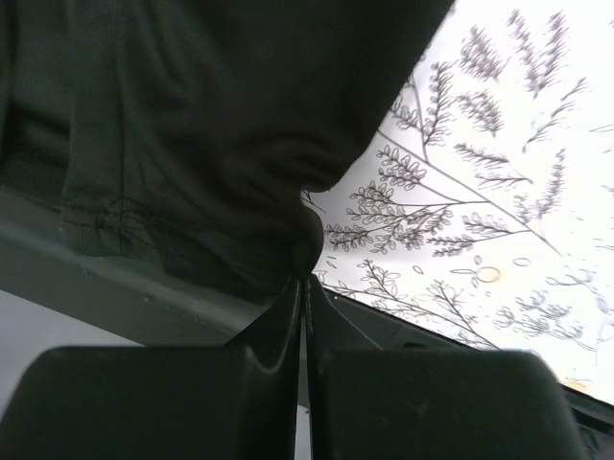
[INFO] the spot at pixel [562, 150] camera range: 11.6 centimeters.
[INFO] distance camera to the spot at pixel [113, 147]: 13.8 centimeters.
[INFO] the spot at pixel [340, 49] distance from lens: 10.8 centimeters.
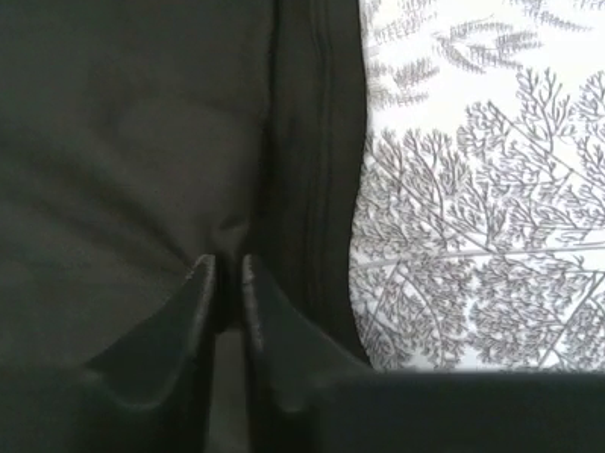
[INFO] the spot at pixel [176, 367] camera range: 8.1 centimeters.
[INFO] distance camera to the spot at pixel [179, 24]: 17.9 centimeters.
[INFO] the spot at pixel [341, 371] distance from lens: 8.0 centimeters.
